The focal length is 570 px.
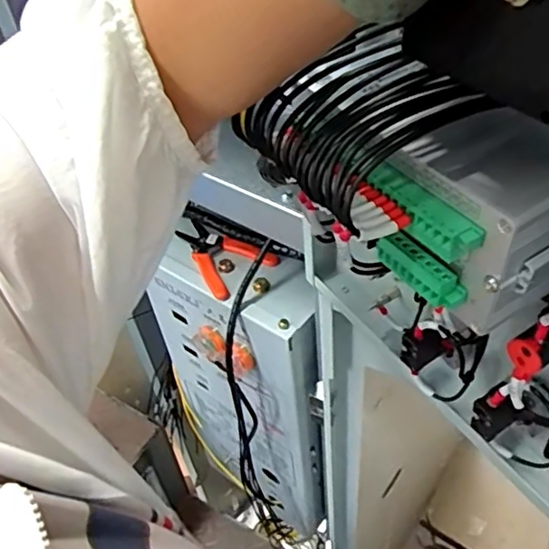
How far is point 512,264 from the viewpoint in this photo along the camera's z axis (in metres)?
0.229

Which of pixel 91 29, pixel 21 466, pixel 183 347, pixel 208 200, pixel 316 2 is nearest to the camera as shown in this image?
pixel 316 2

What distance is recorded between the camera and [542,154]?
9.37 inches

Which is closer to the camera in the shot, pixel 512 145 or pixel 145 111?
pixel 145 111

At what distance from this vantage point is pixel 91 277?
9.52 inches

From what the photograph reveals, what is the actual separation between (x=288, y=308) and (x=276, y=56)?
1.668 ft

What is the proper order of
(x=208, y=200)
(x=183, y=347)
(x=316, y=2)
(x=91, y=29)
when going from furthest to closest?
(x=183, y=347) → (x=208, y=200) → (x=91, y=29) → (x=316, y=2)

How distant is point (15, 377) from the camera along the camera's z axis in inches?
9.01

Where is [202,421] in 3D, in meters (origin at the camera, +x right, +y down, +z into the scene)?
(-0.128, 0.262, 1.020)

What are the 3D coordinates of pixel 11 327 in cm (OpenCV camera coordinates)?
(-10.2, 2.1, 22.2)

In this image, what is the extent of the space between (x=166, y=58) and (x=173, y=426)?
100.9 centimetres

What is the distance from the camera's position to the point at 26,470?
0.226 meters

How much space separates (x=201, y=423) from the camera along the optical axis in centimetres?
102.7

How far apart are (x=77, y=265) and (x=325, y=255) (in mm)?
313

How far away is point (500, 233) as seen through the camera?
0.712 ft

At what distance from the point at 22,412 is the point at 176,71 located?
0.149 metres

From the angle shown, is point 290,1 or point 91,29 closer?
point 290,1

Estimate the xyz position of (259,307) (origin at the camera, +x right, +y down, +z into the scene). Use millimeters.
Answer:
(-18, 40, 695)

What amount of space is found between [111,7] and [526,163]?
0.171 m

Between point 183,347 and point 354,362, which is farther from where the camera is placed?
point 183,347

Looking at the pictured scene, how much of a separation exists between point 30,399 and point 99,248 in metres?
0.069

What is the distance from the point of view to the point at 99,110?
0.209m

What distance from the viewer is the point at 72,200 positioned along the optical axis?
0.220 meters
